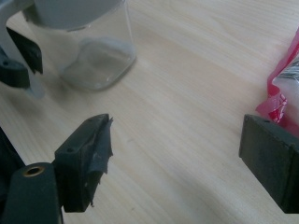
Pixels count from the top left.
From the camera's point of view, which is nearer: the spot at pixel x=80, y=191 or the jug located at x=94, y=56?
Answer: That's the spot at pixel x=80, y=191.
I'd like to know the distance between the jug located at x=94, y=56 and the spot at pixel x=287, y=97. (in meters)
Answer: About 0.194 m, straight-line.
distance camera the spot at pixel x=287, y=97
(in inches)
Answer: 5.3 in or so.
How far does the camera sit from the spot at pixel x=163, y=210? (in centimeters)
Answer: It's about 13.7 cm away.
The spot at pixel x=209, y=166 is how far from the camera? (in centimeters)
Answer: Maybe 15.0 cm.
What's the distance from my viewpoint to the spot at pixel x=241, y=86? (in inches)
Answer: The depth is 7.5 in.
